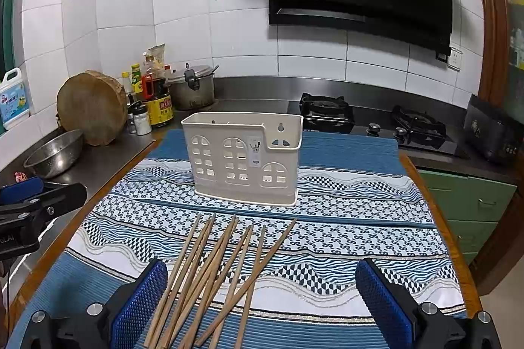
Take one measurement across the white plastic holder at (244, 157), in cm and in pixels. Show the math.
Physical span ≈ 15.7 cm
Opposite edges: (238, 201), (242, 112)
Span in the image = √((242 - 238)² + (201 - 112)²) = 89 px
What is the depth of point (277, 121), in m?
0.372
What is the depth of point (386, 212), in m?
0.366
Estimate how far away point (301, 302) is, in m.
0.259
